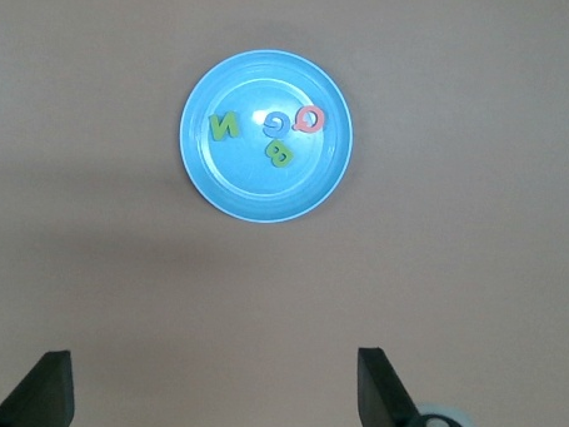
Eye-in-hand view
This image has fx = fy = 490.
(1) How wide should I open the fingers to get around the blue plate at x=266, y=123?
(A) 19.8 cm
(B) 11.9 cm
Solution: (A) 19.8 cm
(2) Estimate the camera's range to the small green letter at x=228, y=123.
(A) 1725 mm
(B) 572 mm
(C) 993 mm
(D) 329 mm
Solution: (B) 572 mm
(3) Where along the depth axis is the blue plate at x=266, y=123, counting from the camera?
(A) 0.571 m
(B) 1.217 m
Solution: (A) 0.571 m
